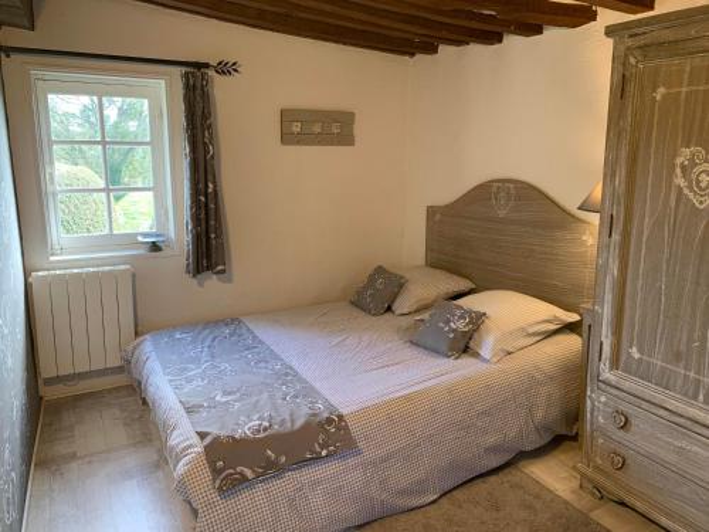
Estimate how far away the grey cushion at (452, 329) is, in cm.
268.2
